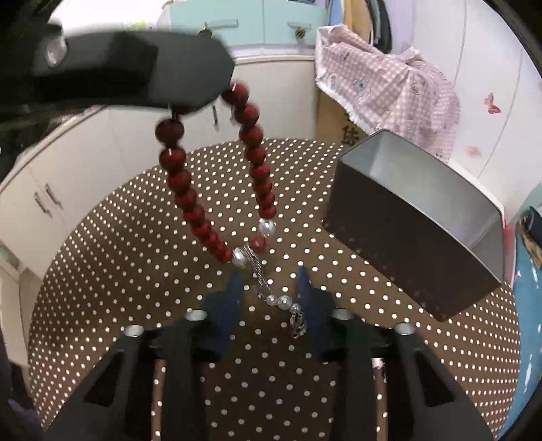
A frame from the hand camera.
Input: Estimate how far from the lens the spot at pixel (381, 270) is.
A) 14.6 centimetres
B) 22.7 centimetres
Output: A
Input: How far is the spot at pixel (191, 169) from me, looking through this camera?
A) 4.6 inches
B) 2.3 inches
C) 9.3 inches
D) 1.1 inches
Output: C
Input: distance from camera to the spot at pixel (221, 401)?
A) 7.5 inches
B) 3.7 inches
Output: B
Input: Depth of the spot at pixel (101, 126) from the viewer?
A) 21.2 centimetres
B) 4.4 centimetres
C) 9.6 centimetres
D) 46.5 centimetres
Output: D
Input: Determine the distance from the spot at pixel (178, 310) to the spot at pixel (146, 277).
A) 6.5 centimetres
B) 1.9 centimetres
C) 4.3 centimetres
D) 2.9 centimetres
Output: C
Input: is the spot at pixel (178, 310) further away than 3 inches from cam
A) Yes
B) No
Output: A
